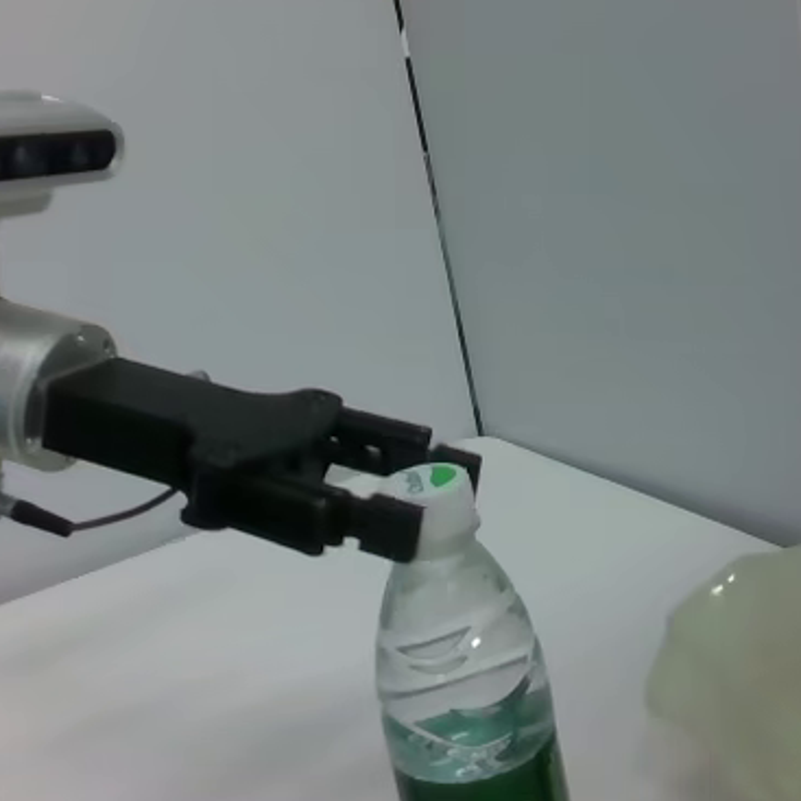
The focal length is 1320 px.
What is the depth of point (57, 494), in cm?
91.6
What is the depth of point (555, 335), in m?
0.930
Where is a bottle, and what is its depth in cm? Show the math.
Position in the image: (465, 682)
Edge pixels: (376, 662), (535, 636)
Span in pixels = √((535 − 376)² + (662 − 636)²) = 161 px
True span ≈ 5.6 cm
Distance from the camera = focal length × true span / span in pixels = 1320 × 5.6 / 161 = 45.9 cm
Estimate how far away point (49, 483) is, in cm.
91.3
